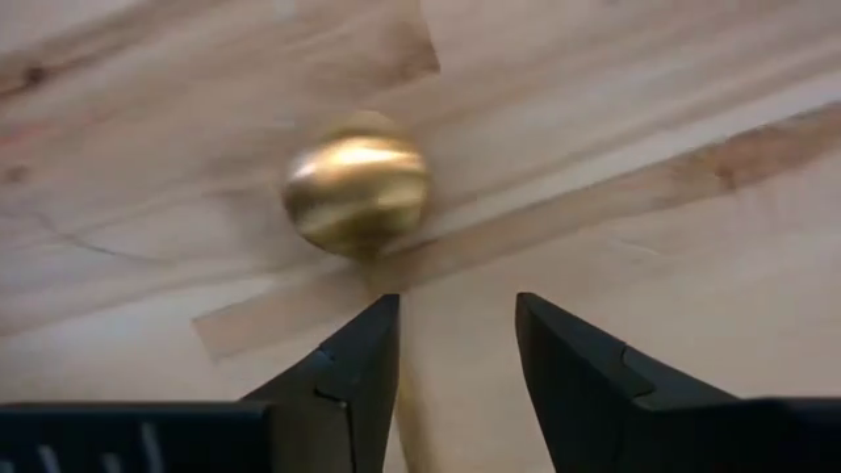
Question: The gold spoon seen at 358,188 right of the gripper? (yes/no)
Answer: no

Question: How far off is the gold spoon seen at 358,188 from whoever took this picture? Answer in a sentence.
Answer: That's 11.0cm.

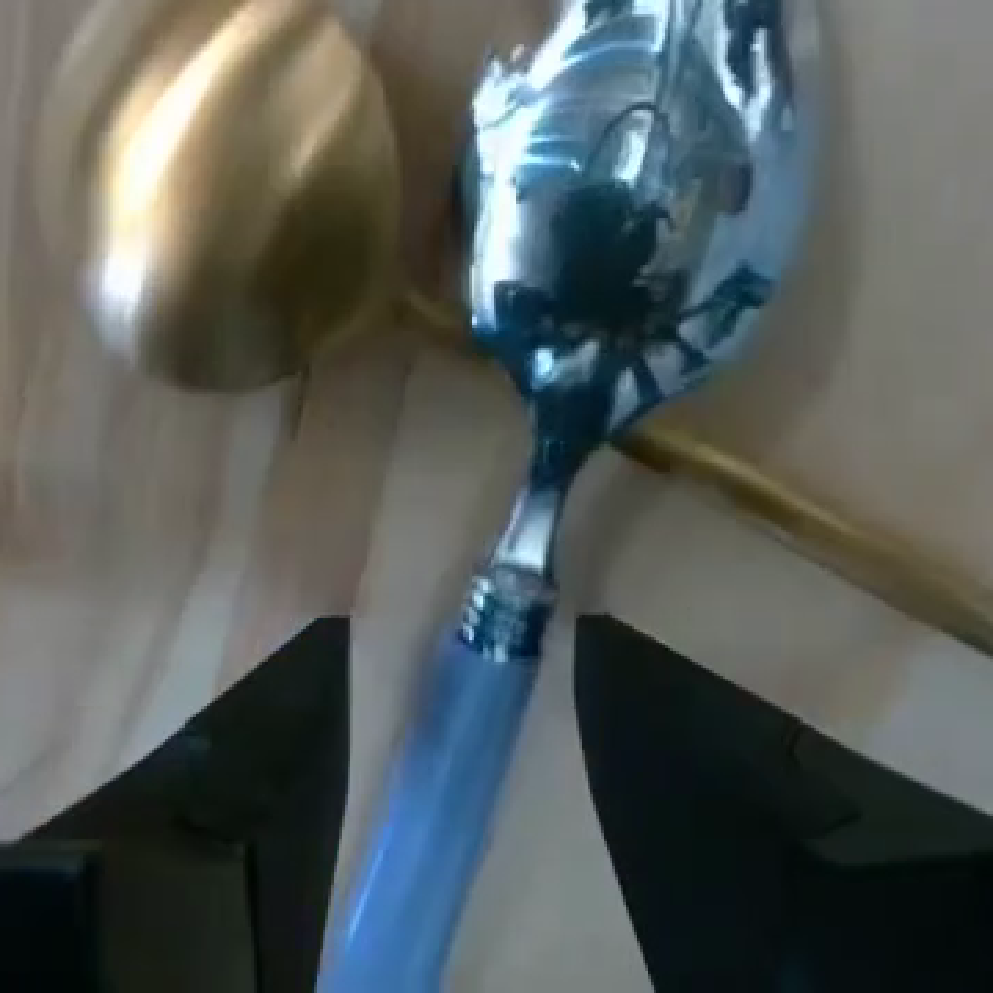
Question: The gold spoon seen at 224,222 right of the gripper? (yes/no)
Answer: no

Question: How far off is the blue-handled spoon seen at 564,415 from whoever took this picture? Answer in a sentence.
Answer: That's 9.4cm.

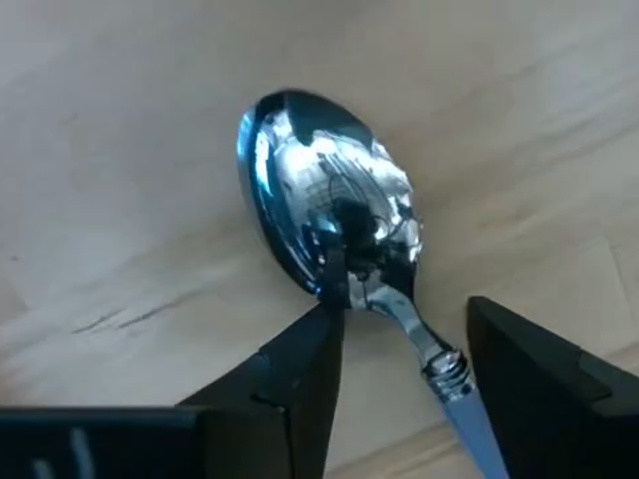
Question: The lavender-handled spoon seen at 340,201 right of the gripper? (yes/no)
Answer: no

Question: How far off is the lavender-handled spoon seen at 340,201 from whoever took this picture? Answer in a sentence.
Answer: That's 9.1cm.

